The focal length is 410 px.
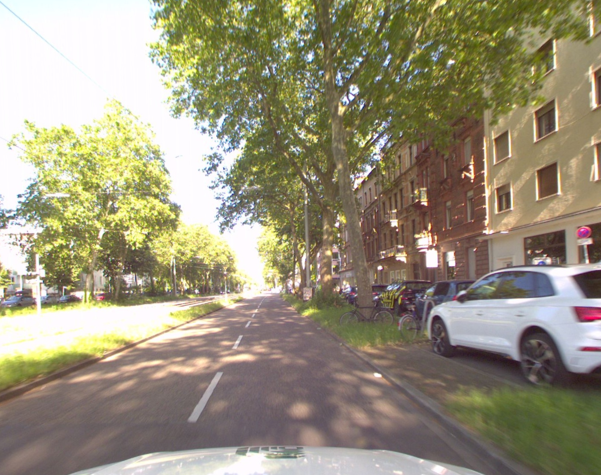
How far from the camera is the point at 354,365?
799cm

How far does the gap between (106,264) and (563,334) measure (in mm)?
66053

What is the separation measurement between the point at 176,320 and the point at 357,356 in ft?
35.2

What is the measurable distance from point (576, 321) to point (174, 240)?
78.0 metres

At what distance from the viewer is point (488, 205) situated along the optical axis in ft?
87.8

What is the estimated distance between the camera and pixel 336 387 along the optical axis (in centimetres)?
625

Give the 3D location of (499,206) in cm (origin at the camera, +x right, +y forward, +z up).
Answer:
(1151, 2582, 163)

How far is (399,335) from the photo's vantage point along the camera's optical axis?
402 inches

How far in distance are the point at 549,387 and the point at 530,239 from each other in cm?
2121

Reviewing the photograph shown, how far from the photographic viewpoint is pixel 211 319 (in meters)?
21.0

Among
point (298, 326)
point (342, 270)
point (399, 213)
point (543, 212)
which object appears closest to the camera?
point (298, 326)

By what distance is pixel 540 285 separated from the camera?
19.3 ft

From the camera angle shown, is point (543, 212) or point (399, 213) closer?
point (543, 212)

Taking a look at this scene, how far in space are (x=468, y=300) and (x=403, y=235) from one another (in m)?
36.5

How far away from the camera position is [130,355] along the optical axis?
30.7 feet

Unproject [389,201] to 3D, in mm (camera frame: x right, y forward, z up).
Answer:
(9485, 47383, 3639)

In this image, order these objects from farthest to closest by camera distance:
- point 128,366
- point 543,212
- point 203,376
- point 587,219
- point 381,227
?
1. point 381,227
2. point 543,212
3. point 587,219
4. point 128,366
5. point 203,376

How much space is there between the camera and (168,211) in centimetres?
4466

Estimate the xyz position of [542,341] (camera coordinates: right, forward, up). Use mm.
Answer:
(3045, 5436, -1322)

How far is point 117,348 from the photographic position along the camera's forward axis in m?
9.77

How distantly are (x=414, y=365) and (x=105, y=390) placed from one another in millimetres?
5228

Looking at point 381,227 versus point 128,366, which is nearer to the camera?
point 128,366

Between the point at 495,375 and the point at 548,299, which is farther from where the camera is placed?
the point at 495,375
